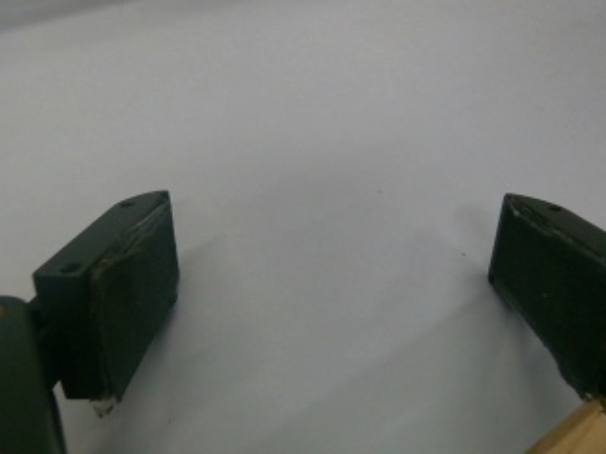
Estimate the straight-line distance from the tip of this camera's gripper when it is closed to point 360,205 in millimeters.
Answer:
10

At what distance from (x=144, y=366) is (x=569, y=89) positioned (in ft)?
0.53

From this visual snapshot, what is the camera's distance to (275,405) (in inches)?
3.40

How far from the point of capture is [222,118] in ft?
0.44

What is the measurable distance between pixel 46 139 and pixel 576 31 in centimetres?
20.4

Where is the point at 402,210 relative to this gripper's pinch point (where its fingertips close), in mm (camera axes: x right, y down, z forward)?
(16, -7, 3)

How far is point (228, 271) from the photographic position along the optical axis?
10.4 cm

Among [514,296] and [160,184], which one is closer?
[514,296]

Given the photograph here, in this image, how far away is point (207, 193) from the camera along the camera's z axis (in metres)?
0.12

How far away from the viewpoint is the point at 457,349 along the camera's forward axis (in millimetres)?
93

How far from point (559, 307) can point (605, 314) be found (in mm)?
10

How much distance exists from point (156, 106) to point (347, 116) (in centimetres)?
6.4

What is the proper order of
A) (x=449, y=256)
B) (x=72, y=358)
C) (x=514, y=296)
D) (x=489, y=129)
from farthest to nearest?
(x=489, y=129) → (x=449, y=256) → (x=514, y=296) → (x=72, y=358)

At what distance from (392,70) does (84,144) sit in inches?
4.27

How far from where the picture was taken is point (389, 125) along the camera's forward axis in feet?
0.44

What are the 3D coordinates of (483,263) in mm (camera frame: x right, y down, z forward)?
(47, 10, 105)

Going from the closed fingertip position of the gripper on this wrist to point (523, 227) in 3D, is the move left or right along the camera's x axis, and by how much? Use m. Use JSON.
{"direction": "right", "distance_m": 0.032}

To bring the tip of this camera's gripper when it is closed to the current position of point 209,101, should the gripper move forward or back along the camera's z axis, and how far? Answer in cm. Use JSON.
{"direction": "forward", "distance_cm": 2.9}

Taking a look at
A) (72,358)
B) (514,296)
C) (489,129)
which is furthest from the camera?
(489,129)

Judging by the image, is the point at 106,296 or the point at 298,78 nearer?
the point at 106,296

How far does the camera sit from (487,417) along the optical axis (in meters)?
0.09

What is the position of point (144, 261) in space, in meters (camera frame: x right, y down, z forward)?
(-0.029, 0.006, 0.076)

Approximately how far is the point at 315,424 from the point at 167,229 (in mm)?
51

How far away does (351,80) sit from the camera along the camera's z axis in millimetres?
147

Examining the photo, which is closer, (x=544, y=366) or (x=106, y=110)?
(x=544, y=366)

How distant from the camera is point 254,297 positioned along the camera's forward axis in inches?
3.94

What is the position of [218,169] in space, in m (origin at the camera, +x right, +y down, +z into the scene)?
(-0.025, -0.017, 0.123)
